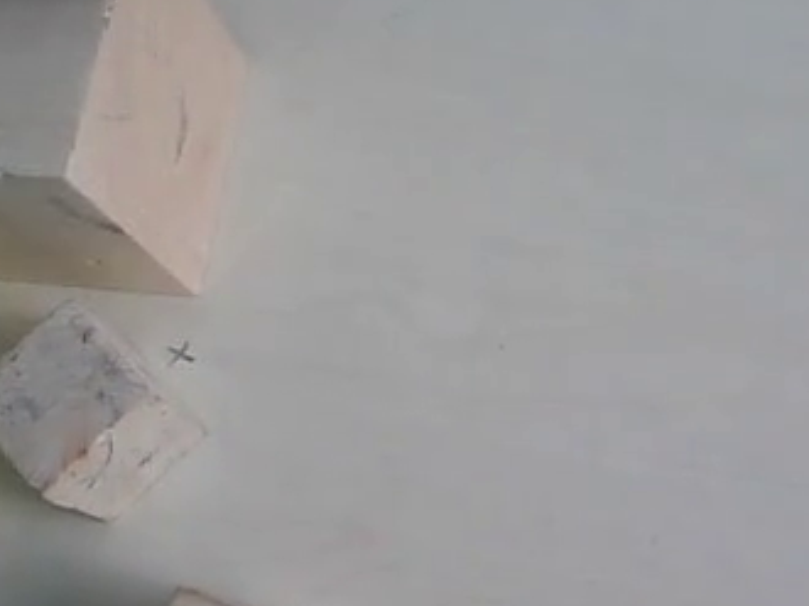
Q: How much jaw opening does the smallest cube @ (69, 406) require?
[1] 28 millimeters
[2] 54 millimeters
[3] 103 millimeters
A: 2
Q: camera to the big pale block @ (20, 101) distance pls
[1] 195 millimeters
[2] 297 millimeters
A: 2
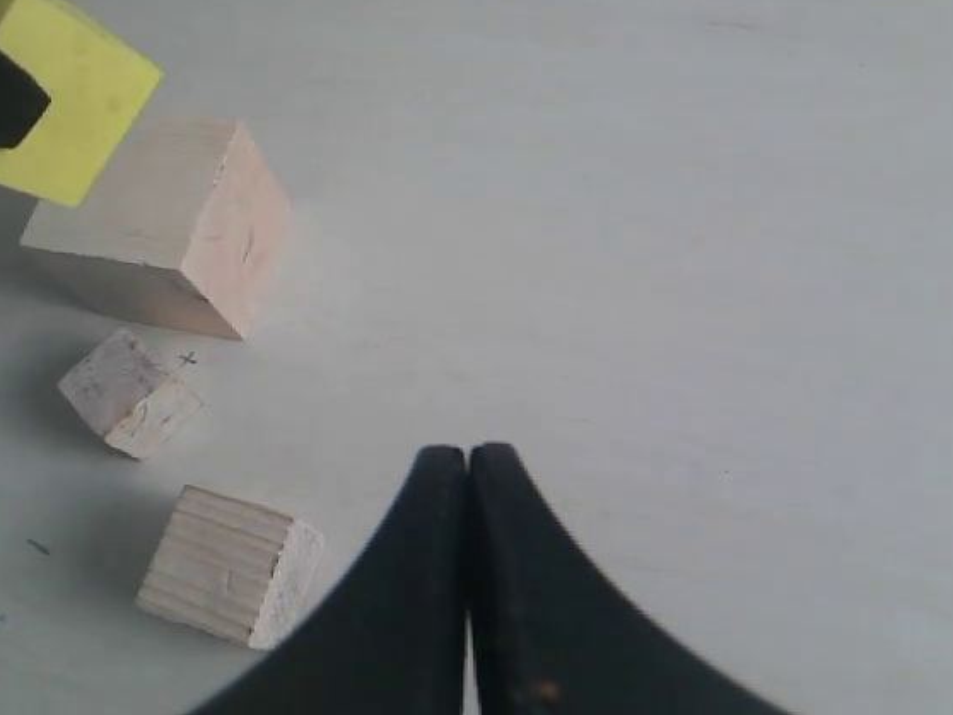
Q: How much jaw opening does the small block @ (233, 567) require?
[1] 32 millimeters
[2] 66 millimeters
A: 2
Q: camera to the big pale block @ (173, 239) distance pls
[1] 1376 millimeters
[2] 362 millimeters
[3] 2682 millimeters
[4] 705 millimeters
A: 2
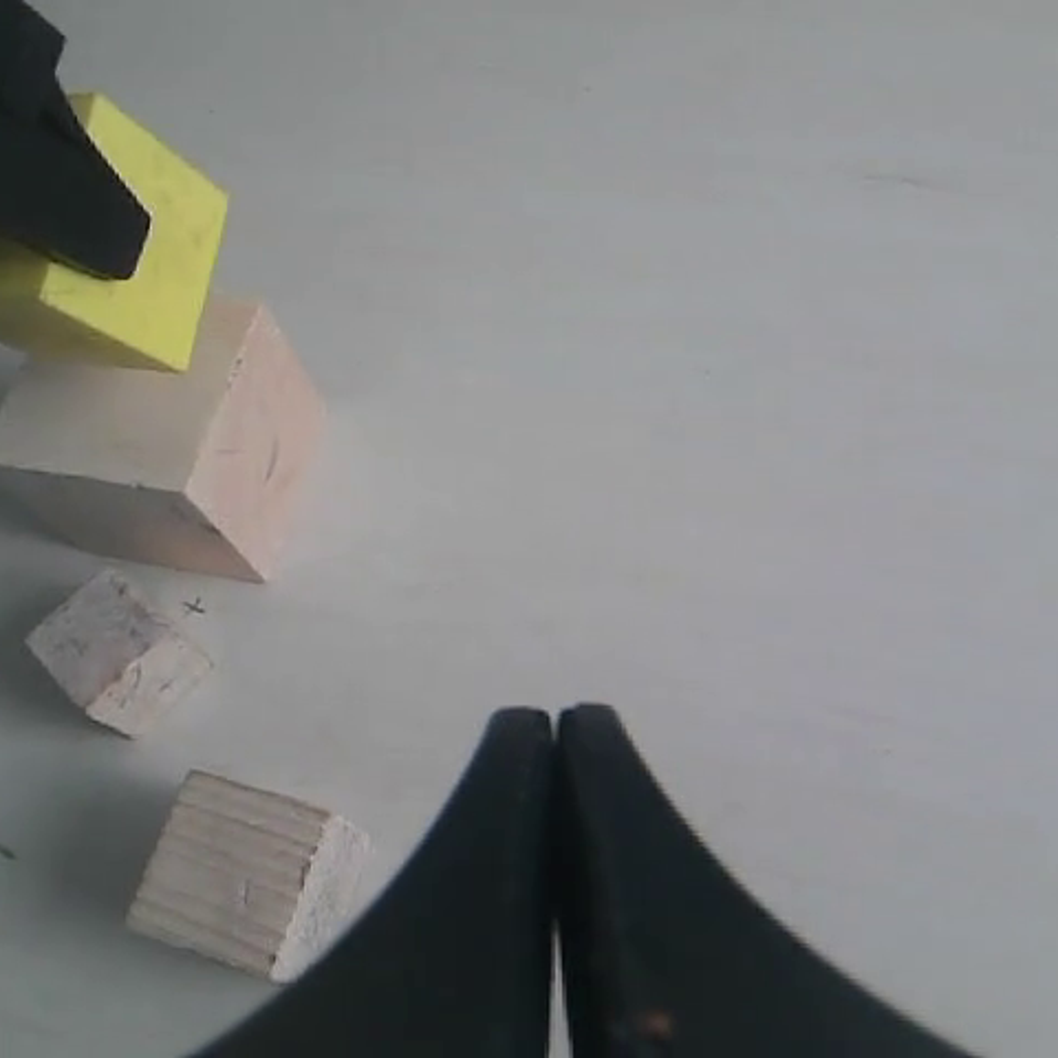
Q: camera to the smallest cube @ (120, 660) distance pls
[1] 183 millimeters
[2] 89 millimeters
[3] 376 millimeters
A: 3
